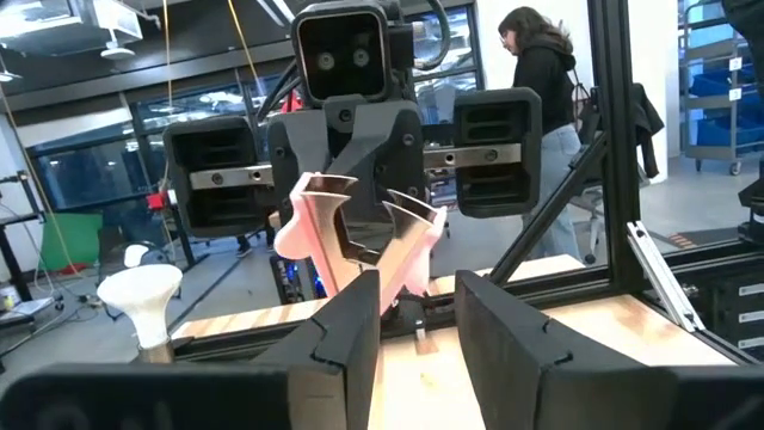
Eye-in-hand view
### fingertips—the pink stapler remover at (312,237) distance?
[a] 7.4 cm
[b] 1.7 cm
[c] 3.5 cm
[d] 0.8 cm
[c]

